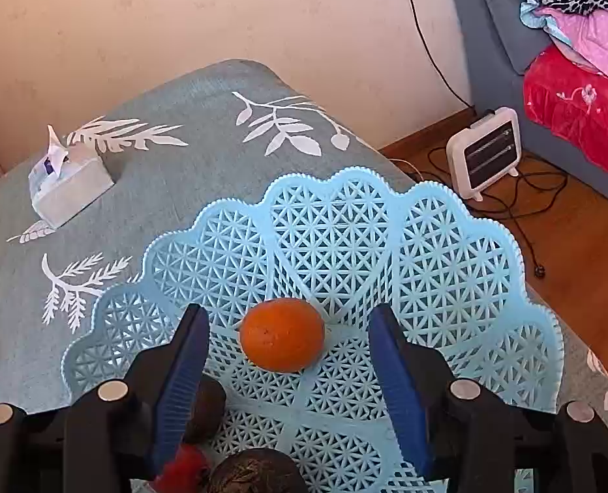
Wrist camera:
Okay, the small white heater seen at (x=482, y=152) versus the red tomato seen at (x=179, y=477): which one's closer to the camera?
Should be the red tomato.
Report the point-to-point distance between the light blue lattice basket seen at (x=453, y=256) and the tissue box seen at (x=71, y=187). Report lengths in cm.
They're about 38.8 centimeters apart.
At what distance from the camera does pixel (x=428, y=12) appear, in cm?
Depth: 122.3 centimeters.
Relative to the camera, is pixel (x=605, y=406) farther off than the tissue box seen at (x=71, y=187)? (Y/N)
N
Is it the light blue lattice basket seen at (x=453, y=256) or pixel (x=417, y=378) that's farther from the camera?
The light blue lattice basket seen at (x=453, y=256) is farther.
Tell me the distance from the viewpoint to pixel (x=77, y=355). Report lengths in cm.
17.9 centimeters.
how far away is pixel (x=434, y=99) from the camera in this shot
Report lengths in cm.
About 144.0 centimeters from the camera.
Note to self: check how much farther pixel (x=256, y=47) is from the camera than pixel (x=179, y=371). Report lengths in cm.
The gap is 103.2 centimeters.
